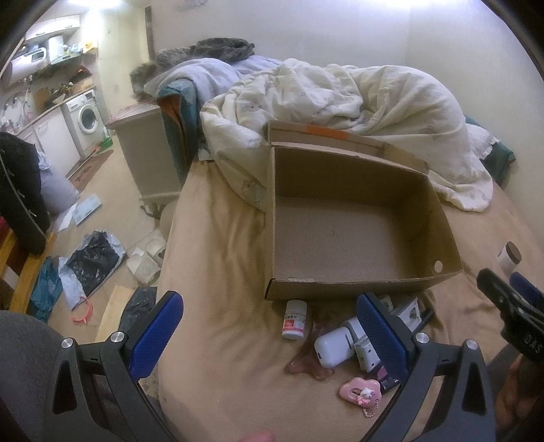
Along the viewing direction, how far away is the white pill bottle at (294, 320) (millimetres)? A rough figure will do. The estimated depth of the white pill bottle at (294, 320) from the camera is 236 mm.
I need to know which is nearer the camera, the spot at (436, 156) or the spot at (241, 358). In the comparison between the spot at (436, 156) and the spot at (241, 358), the closer to the camera is the spot at (241, 358).
